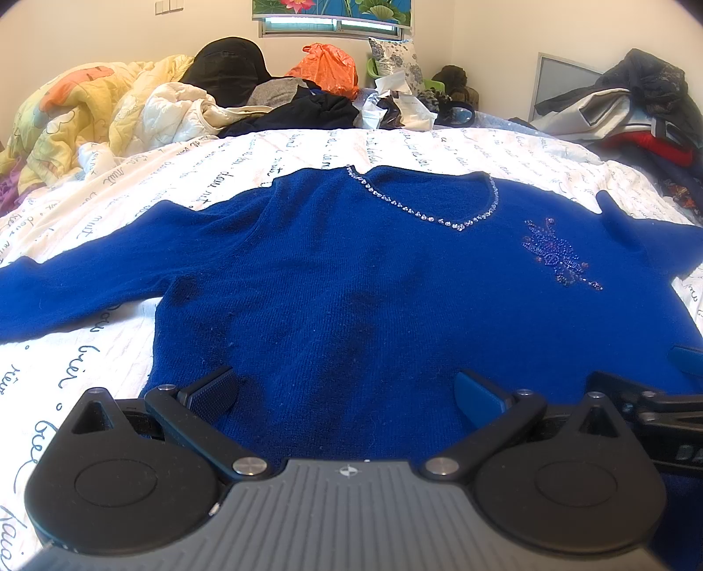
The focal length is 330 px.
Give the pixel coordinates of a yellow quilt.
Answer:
(88, 105)

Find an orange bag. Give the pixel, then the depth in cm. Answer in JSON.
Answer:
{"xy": [327, 66], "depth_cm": 119.6}

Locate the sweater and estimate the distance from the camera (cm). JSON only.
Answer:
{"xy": [351, 281], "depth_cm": 19.1}

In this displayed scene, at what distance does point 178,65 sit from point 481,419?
996 mm

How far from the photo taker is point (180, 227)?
0.255 metres

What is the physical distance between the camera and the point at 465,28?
1.977m

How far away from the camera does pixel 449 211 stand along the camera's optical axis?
0.288 m

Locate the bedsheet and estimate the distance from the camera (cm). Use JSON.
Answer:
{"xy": [110, 333], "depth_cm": 16.8}

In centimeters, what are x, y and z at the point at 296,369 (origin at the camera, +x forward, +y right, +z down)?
(14.4, -2.2, 3.4)

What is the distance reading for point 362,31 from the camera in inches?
71.76

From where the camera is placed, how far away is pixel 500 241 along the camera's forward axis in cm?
24.9

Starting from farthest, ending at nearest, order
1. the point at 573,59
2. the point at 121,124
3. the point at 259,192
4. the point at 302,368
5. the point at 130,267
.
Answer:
the point at 573,59
the point at 121,124
the point at 259,192
the point at 130,267
the point at 302,368

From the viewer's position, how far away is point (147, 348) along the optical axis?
0.163 metres

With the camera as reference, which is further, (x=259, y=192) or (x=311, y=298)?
(x=259, y=192)

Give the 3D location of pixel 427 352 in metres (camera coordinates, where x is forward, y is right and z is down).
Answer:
(0.156, 0.040, 0.029)

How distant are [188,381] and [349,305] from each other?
90mm

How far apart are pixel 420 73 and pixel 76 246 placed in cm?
256.0

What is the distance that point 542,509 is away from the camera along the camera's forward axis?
0.039 metres

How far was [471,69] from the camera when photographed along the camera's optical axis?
84.93 inches

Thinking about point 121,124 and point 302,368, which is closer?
point 302,368

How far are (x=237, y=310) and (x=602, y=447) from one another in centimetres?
17.2
